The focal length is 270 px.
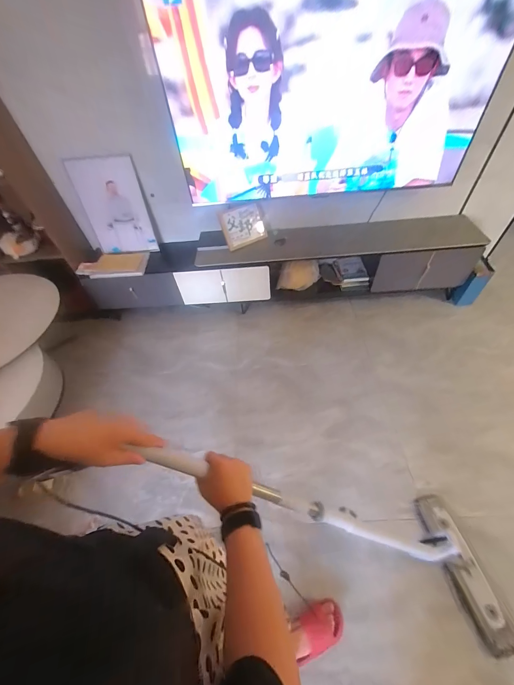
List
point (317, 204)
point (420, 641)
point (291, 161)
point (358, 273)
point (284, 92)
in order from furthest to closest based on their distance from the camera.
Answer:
point (358, 273) > point (317, 204) > point (291, 161) > point (284, 92) > point (420, 641)

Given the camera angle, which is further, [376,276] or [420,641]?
[376,276]

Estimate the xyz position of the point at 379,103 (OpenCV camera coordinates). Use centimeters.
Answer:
(54.6, -105.2, 123.2)

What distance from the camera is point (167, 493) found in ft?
3.950

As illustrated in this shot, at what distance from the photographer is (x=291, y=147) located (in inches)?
52.16

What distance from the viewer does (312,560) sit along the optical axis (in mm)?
1027

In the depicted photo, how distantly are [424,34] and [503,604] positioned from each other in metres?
2.061

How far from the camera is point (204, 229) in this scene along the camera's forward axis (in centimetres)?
174.9

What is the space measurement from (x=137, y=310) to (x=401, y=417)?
1763mm

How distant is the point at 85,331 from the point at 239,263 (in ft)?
3.787

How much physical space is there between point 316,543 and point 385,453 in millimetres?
500

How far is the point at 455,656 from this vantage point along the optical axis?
81.4 centimetres

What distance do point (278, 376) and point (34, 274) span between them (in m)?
1.620

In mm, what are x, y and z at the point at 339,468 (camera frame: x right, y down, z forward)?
(376, 585, 1199)

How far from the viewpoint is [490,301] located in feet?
6.000

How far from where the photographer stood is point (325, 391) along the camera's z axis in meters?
1.443

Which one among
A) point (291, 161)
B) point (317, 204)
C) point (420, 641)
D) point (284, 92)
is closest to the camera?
point (420, 641)

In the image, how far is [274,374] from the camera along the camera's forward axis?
1551 millimetres

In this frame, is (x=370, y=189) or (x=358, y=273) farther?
(x=358, y=273)

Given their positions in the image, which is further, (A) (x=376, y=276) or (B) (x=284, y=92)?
(A) (x=376, y=276)

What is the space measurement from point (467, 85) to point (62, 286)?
2330mm

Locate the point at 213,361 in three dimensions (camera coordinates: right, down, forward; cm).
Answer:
(-27.0, 12.5, 166.5)

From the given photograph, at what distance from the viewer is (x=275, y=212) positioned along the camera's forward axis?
1.627 m
